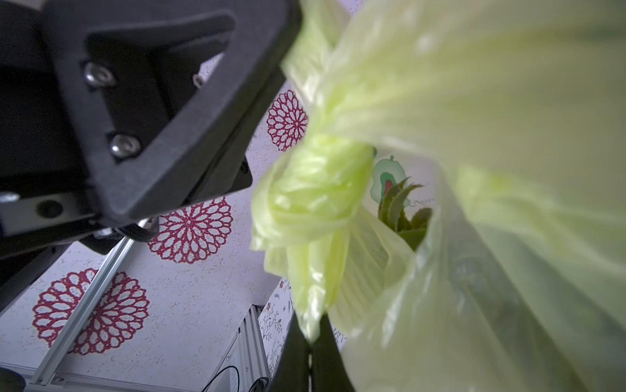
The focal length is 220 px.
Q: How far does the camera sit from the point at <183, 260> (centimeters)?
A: 57.5 cm.
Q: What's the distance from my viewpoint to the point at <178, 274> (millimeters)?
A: 576 mm.
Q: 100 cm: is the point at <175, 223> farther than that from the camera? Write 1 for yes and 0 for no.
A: 0
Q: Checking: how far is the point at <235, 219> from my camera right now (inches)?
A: 23.9 in.
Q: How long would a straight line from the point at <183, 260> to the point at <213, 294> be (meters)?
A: 0.129 m.
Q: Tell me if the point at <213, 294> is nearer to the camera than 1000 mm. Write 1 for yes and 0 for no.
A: 1
